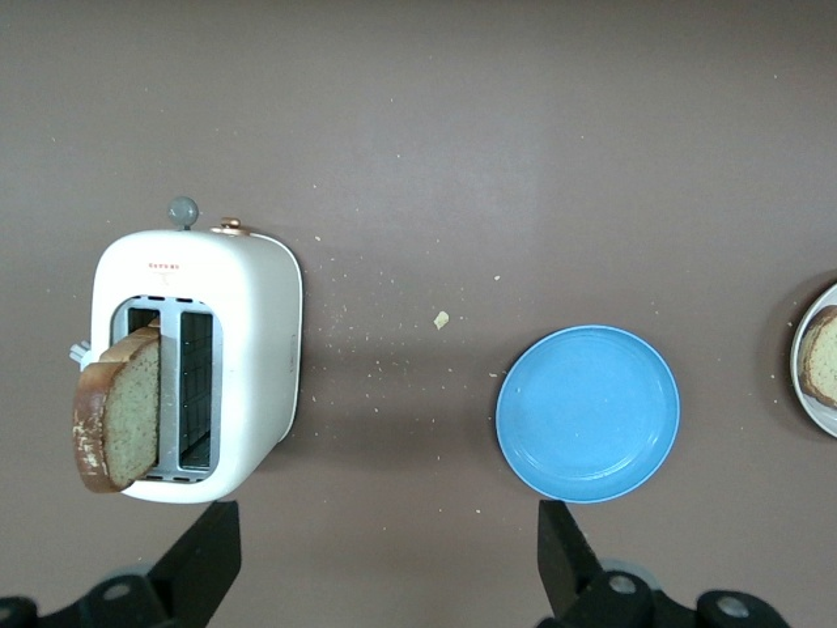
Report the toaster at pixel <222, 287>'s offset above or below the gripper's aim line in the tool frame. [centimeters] up: 7
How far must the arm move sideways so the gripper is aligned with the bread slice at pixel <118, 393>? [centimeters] left: 20
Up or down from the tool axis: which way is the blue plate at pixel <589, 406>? down
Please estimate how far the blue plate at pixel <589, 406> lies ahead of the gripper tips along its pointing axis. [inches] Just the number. 15
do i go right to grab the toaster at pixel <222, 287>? no
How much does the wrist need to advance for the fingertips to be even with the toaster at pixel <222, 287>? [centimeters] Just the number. 23
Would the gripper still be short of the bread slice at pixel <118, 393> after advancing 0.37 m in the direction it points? no
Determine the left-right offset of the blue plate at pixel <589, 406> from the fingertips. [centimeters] right: 19
